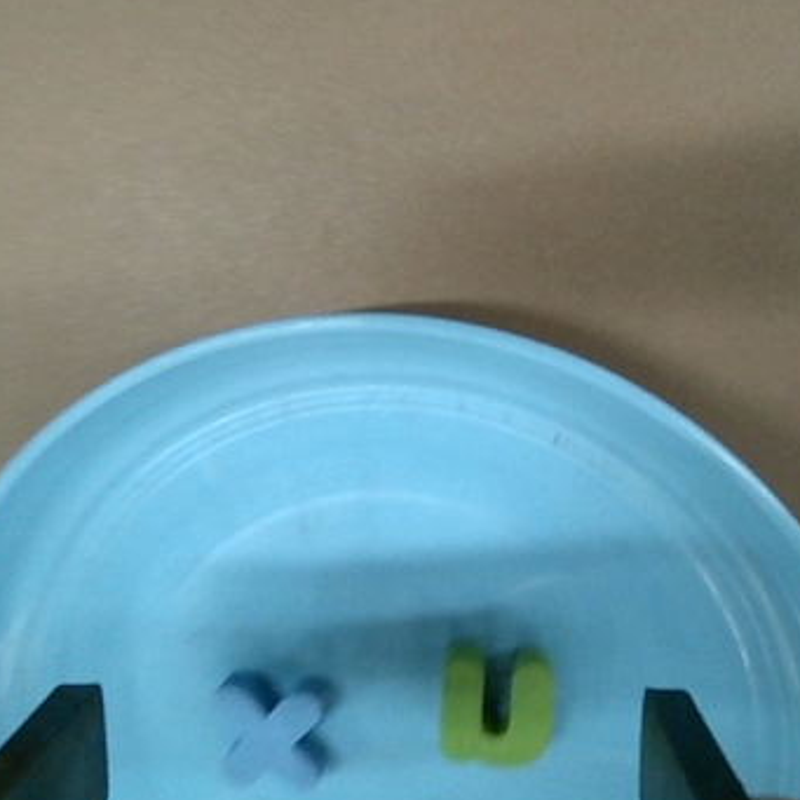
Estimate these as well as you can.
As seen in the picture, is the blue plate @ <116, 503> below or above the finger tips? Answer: Above
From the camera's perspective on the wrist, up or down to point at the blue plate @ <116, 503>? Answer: Up
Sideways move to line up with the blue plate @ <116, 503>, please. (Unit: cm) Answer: Left 5.7 centimetres
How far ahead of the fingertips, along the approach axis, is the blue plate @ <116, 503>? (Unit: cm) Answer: Around 3.4 centimetres
